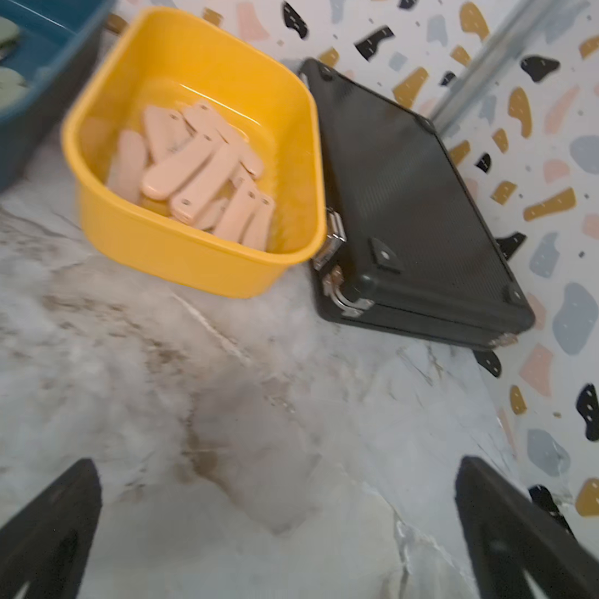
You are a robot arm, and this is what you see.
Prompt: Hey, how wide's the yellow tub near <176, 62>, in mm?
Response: Around 165 millimeters

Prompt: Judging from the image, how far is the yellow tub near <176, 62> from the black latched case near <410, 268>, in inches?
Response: Around 10.8 inches

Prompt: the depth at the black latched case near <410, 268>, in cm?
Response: Around 28.3 centimeters

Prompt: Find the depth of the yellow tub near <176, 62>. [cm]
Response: Around 34.8 centimeters

